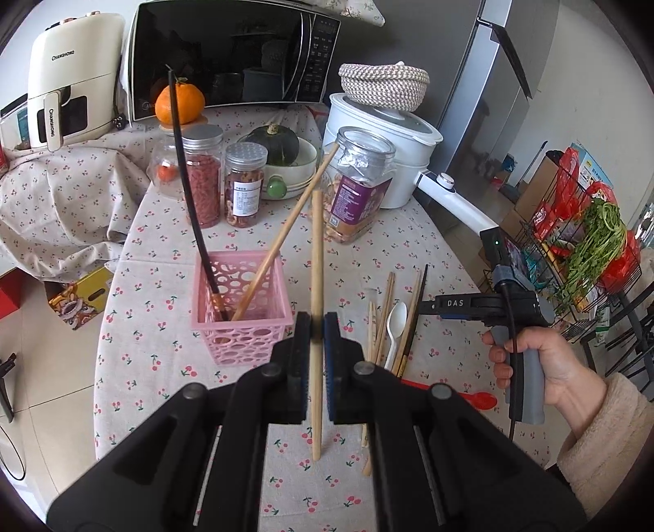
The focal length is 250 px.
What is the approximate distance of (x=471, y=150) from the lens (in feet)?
1.849

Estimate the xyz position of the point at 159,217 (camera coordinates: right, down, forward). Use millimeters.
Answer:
(-252, -63, 344)

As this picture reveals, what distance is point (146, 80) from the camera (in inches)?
11.23

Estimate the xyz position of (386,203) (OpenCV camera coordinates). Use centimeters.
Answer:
(13.7, -10.3, 46.6)

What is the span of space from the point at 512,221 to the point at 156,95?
1252 mm

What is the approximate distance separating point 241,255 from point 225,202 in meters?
0.172

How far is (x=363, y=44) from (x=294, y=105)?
1.016 ft

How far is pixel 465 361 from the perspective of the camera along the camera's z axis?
29.0cm

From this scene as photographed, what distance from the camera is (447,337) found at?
316 mm

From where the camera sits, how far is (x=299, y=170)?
0.391 metres

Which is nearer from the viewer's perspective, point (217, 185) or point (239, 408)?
point (239, 408)

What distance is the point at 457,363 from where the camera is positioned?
0.939 ft

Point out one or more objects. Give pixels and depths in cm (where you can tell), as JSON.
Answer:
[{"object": "wooden chopstick", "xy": [316, 262], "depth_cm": 15.1}, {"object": "bowl", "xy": [307, 164], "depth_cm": 39.5}, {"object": "red spoon", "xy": [470, 399]}, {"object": "black chopstick", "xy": [188, 197], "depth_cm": 16.1}, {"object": "pink basket", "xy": [241, 317]}]

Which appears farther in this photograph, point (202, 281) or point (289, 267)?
point (289, 267)

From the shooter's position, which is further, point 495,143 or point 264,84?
point 495,143

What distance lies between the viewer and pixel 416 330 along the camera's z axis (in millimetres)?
315

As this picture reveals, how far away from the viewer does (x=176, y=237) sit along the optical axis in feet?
1.079

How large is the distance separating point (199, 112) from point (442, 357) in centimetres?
51.6
